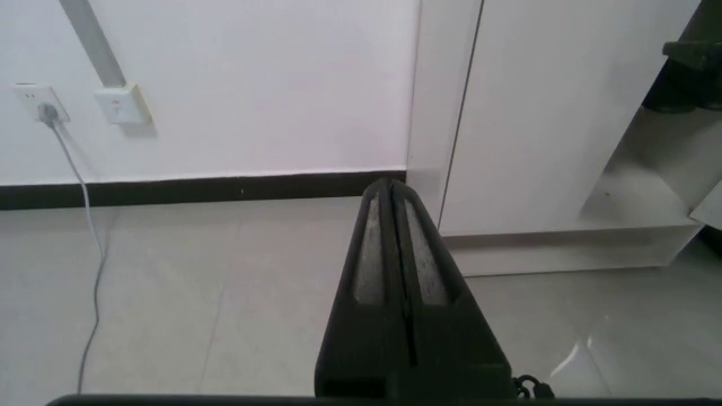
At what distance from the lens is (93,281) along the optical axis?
0.70 meters

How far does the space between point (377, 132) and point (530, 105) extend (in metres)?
0.35

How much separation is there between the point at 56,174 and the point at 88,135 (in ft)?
0.45

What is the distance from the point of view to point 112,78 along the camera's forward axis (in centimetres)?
63.5

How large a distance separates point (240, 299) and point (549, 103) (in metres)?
0.59

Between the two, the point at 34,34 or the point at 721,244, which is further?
the point at 721,244

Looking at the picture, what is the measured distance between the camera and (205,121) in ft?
2.34

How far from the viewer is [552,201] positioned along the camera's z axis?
1.876 ft

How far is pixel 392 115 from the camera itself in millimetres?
733

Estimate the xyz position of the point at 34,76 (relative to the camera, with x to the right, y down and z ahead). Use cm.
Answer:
(-56.5, -22.6, 63.6)

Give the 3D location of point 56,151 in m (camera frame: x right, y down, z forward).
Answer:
(-0.605, -0.109, 0.731)

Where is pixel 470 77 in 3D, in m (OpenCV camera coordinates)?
(0.125, -0.146, 0.416)

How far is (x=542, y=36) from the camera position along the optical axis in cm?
39.4

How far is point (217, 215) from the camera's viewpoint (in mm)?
807

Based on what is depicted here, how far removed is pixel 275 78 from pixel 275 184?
0.24 metres

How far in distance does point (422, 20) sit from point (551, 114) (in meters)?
0.25

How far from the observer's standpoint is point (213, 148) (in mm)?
754

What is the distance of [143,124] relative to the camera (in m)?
0.70

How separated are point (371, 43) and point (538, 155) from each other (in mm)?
336

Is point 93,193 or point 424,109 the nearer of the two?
point 424,109
